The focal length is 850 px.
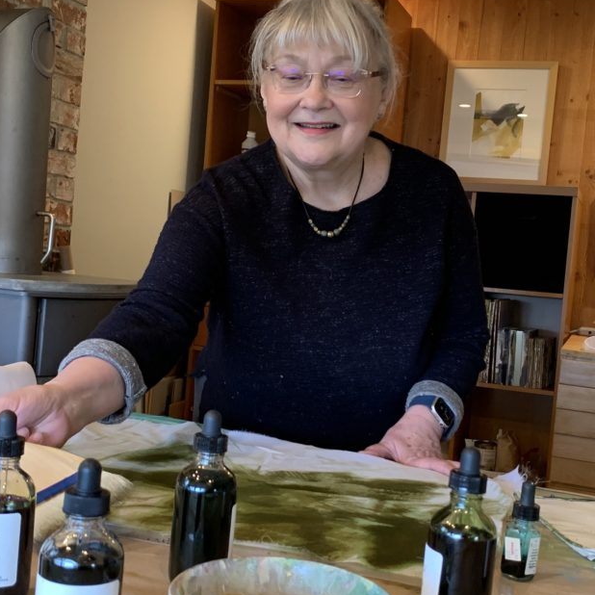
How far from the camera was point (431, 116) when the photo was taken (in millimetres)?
4102

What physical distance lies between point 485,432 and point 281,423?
2724mm

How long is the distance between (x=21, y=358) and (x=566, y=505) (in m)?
1.36

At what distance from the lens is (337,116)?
1.35 m

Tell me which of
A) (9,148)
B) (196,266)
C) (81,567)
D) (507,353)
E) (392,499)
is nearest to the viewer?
(81,567)

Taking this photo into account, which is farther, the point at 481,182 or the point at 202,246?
the point at 481,182

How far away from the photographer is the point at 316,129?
53.4 inches

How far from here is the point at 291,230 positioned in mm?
1473

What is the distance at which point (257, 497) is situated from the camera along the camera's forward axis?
106cm

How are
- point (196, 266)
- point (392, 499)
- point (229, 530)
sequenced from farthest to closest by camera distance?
point (196, 266) > point (392, 499) > point (229, 530)

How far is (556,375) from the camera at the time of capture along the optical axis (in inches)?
139

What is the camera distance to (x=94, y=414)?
110 centimetres

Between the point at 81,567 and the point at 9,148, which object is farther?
the point at 9,148

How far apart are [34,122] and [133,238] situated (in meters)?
1.26

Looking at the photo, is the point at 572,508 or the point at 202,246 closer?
the point at 572,508

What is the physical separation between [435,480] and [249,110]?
130 inches

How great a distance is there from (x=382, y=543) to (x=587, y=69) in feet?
11.3

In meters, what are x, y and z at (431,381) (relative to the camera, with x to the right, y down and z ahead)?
(0.23, 0.14, 1.42)

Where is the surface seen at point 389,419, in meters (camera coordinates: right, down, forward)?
(0.16, 0.21, 1.47)

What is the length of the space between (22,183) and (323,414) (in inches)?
49.2

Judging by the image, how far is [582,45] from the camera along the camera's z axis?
3858 mm

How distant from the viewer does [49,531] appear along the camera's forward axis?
34.3 inches

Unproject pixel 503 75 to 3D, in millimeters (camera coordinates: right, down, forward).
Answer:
(961, -1037, 3947)
